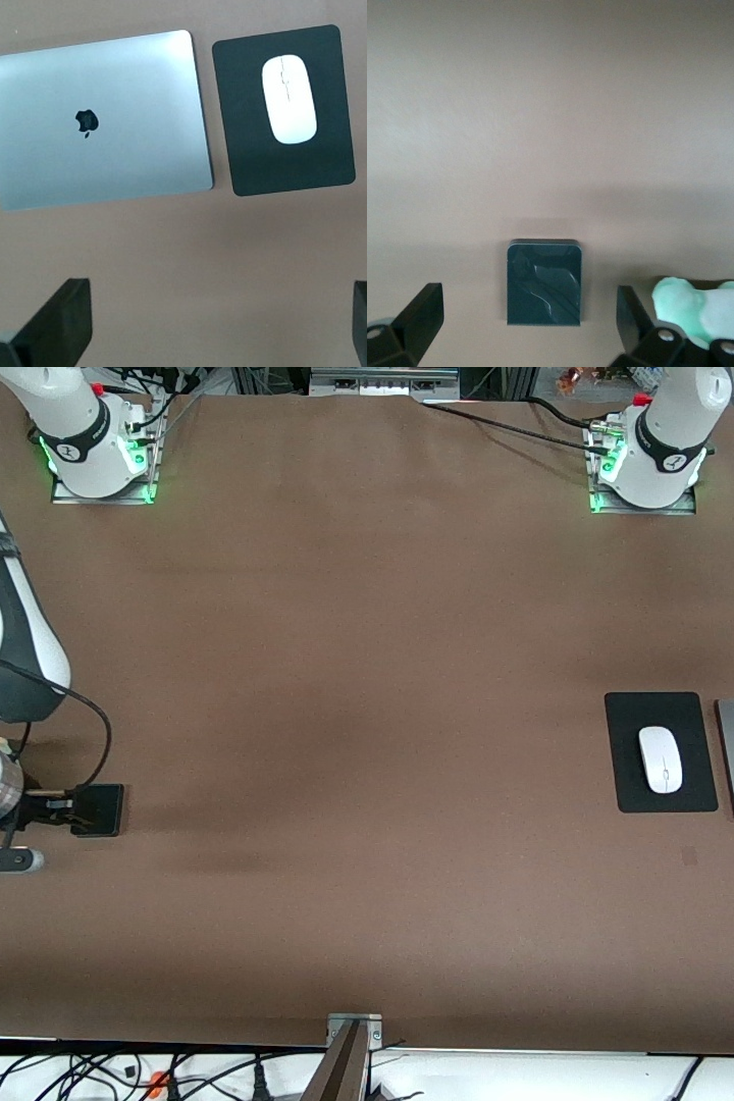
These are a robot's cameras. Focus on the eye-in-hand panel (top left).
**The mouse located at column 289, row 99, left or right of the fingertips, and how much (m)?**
Right: 0.059 m.

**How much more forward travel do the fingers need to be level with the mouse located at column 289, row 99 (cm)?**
41.8 cm.

